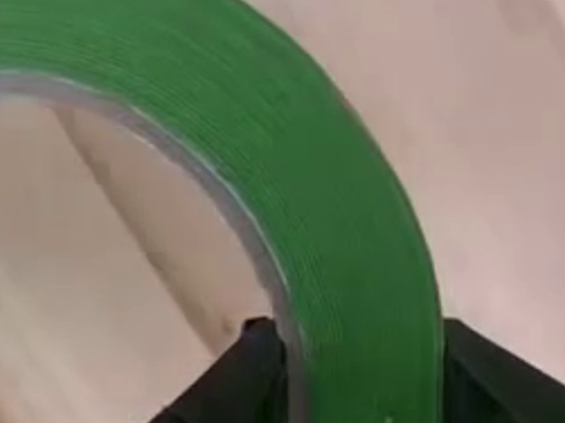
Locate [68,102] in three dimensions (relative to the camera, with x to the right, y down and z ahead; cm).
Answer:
(-2.7, -1.4, 9.3)

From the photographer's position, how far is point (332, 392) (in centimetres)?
9.3

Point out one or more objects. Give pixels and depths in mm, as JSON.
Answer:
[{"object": "green tape roll", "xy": [21, 205], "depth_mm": 223}]

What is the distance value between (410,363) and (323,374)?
0.011 m

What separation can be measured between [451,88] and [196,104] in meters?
0.135

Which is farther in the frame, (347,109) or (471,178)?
(471,178)

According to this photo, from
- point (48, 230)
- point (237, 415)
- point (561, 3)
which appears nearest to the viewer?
point (237, 415)

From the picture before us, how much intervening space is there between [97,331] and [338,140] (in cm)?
16.2

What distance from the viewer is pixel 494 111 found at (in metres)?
0.209

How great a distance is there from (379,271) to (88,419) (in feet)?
0.572

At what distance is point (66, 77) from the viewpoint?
0.296 feet

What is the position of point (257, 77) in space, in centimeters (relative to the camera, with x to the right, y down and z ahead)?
(-0.3, -1.6, 8.8)

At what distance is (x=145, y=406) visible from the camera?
0.235 metres

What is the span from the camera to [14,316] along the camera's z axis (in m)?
0.231

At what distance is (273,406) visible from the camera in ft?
0.271

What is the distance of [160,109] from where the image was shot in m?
0.090

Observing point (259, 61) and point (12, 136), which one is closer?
point (259, 61)

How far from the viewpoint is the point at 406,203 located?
0.091m
